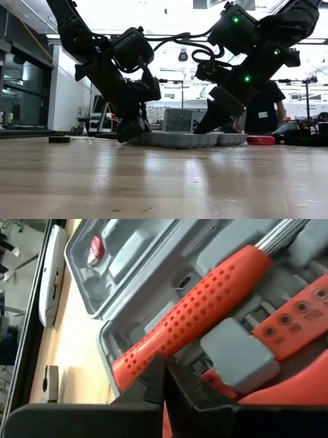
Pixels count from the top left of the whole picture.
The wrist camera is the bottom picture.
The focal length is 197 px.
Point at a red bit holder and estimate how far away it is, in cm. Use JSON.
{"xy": [296, 317], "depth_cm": 8.2}
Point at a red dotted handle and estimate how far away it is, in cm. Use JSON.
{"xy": [192, 317], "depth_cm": 10.4}
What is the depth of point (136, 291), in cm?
13.4
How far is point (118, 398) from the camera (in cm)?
6.2
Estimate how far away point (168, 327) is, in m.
0.109
